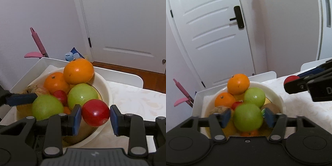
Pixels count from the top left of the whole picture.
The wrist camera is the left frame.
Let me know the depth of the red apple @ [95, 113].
137 millimetres
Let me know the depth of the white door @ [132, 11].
974 millimetres
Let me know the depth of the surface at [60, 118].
100 millimetres
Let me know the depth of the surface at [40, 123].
93 millimetres
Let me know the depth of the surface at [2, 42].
707 millimetres
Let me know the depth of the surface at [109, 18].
1122 millimetres
